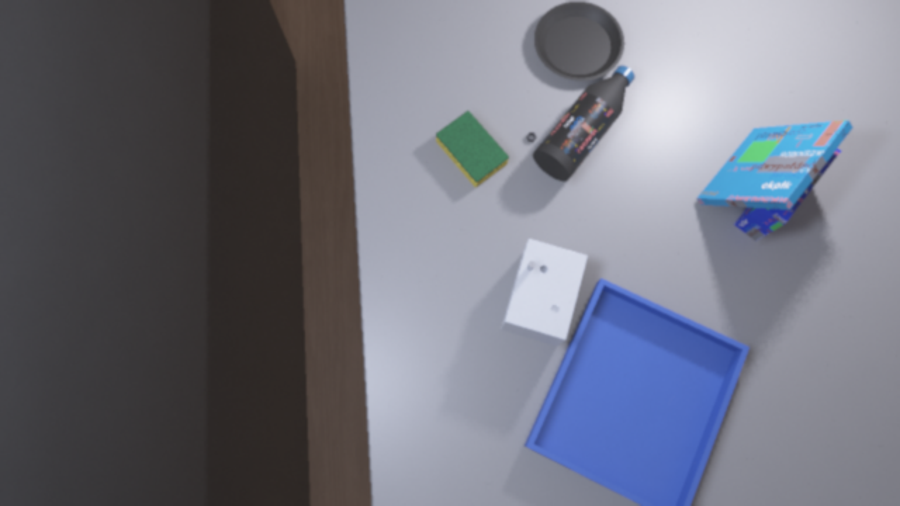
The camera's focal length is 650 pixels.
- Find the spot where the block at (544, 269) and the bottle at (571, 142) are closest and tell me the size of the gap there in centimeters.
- 10.9 cm
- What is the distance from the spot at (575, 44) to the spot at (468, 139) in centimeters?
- 23.2 cm
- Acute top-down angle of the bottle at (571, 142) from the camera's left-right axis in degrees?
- 52 deg
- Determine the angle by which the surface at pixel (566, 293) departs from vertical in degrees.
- 90 deg
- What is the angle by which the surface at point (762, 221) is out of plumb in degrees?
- 0 deg
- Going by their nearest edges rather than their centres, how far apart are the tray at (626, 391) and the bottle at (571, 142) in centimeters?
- 14.2 cm
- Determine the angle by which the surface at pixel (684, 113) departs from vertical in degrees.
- 90 deg
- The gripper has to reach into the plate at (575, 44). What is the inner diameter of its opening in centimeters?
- 12.4 cm
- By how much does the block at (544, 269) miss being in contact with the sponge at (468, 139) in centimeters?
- 11.3 cm
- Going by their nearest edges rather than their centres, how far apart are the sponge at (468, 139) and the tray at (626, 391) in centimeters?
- 20.7 cm
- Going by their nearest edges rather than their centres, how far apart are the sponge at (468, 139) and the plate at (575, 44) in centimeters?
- 13.5 cm
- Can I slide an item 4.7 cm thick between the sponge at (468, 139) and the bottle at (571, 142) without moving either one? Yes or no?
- No
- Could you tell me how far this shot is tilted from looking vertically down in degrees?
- 15 deg
